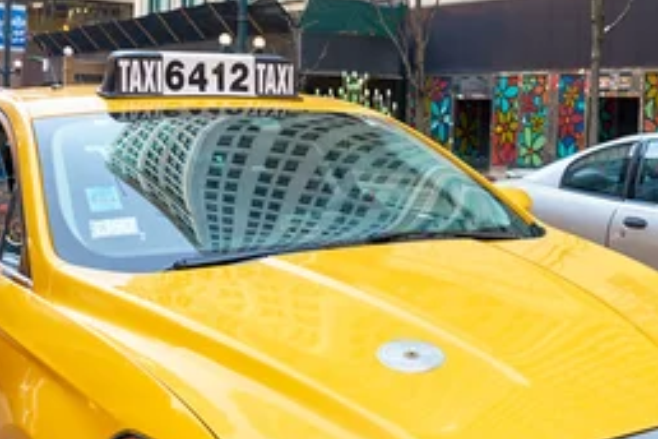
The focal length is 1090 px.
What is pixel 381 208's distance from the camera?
11.3 ft

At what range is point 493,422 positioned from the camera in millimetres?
2095

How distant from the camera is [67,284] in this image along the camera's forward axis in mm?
2827

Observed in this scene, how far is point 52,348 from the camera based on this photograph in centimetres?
262

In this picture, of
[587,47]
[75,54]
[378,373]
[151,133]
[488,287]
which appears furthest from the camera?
[75,54]

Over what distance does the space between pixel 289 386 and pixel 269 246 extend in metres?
0.91

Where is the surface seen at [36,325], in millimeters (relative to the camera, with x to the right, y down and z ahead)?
(-704, 256, 2751)

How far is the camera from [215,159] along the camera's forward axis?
11.4 ft

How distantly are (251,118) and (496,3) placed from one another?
19942mm

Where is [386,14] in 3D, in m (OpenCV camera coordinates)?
(1.34, -4.78, 25.12)

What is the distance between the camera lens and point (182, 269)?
115 inches

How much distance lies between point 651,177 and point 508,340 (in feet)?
15.3

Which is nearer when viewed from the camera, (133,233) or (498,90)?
(133,233)

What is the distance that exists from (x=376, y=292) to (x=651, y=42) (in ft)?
59.1

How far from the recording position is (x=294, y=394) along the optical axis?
7.22 ft

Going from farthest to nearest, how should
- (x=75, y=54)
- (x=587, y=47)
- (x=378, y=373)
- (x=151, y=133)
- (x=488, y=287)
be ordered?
(x=75, y=54) → (x=587, y=47) → (x=151, y=133) → (x=488, y=287) → (x=378, y=373)

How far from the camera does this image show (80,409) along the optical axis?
2.40 metres

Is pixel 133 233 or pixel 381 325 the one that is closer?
pixel 381 325

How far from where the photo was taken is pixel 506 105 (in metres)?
22.9

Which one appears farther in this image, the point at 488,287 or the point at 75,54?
the point at 75,54

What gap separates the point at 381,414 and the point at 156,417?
1.47ft

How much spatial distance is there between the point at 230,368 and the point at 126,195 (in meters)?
1.07

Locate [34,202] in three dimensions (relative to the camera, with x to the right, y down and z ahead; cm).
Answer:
(-82, -5, 315)
